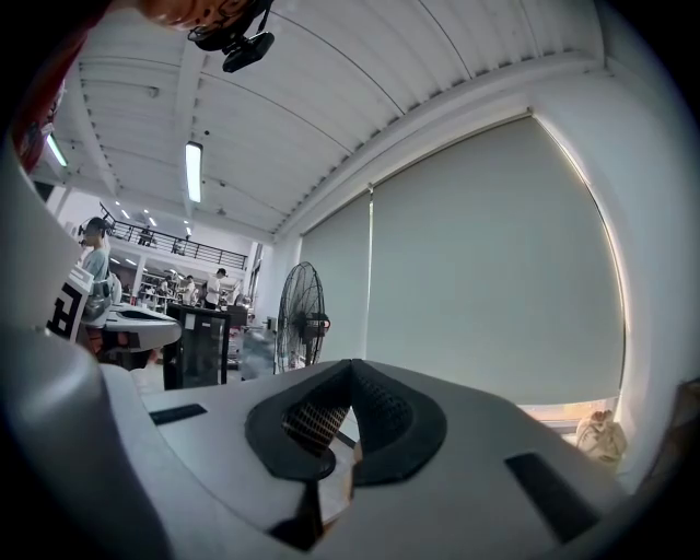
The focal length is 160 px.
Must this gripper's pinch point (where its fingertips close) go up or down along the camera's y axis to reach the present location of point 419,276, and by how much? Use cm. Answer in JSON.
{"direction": "up", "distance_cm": 6.1}

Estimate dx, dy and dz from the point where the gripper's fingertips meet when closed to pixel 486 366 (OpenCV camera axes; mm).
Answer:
(740, 439, 593)

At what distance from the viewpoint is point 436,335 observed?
0.96 m

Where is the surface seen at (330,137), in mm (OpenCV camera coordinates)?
(-230, -1488, 1449)

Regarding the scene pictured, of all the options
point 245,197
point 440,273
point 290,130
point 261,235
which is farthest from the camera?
point 261,235

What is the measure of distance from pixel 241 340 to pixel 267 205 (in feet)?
7.39

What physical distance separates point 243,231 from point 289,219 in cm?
116.9

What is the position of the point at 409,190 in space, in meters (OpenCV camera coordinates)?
(0.507, -0.770, 1.338)

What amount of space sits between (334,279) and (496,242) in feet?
5.07

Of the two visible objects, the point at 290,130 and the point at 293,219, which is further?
the point at 293,219

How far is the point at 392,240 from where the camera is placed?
1.39 metres

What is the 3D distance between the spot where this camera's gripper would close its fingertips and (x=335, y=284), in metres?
1.76

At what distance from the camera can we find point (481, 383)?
2.260 ft

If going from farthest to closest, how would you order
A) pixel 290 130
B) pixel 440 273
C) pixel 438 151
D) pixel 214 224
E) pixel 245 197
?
pixel 214 224 → pixel 245 197 → pixel 290 130 → pixel 438 151 → pixel 440 273

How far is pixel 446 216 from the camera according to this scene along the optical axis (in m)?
1.05

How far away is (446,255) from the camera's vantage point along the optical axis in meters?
1.01

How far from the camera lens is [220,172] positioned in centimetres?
174.2

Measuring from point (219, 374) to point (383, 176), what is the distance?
7.603 ft

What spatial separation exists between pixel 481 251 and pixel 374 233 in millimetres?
944

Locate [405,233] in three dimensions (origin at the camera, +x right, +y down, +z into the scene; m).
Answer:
(0.430, -0.358, 1.299)

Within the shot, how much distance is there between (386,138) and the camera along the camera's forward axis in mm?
1280

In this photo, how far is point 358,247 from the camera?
1691 millimetres

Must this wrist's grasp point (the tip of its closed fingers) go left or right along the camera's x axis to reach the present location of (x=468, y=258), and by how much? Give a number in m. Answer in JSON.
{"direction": "right", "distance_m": 0.725}

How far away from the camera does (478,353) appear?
2.462 feet

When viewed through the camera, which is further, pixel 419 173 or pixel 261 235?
pixel 261 235

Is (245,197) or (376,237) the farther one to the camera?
(245,197)

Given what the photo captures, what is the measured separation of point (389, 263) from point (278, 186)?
203.2 centimetres
